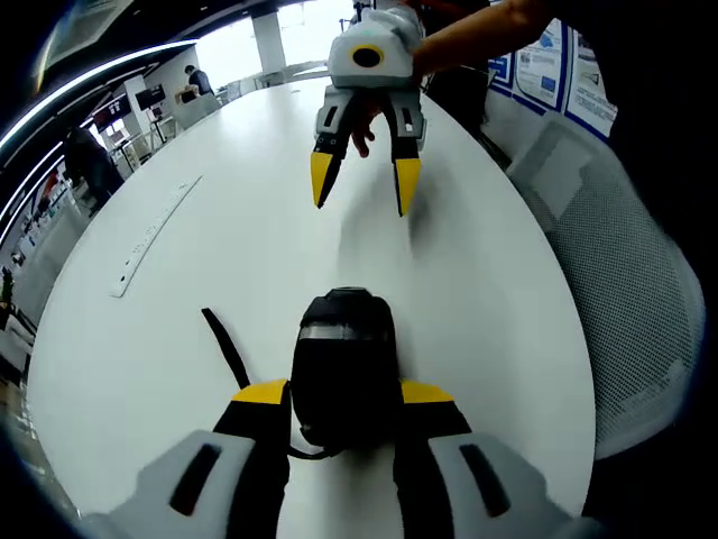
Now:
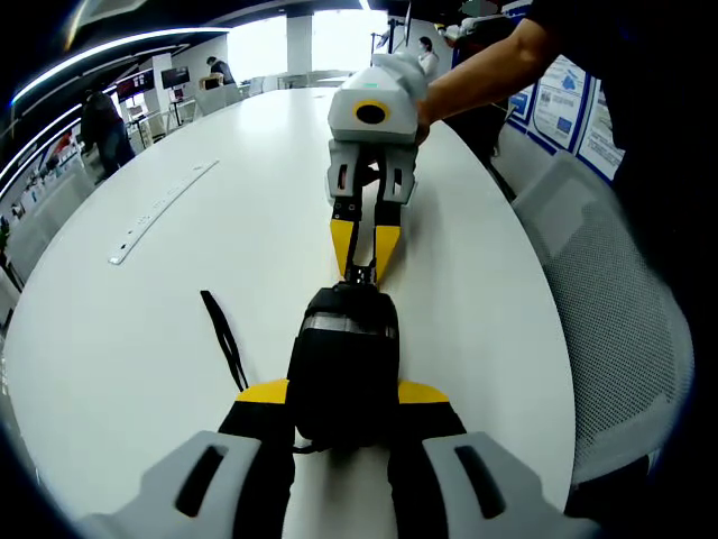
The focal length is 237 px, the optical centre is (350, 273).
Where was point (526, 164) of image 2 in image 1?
[518, 128]
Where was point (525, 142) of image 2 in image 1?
[512, 105]
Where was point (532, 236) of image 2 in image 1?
[532, 202]
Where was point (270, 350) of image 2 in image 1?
[275, 359]
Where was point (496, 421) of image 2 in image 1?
[512, 405]
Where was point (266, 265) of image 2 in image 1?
[261, 272]
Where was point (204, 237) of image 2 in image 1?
[198, 253]
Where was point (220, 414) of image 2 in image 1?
hidden
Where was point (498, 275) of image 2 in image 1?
[501, 249]
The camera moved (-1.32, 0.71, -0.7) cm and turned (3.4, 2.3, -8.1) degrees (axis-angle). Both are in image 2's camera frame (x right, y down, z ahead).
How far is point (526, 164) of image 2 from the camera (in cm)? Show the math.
Same point in image 1: (518, 128)
Lens distortion: too large to triangulate
Depth by eye ~ 155.8 cm
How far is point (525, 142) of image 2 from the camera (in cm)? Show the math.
Same point in image 1: (512, 105)
Lens distortion: too large to triangulate
Depth by eye ~ 147.9 cm
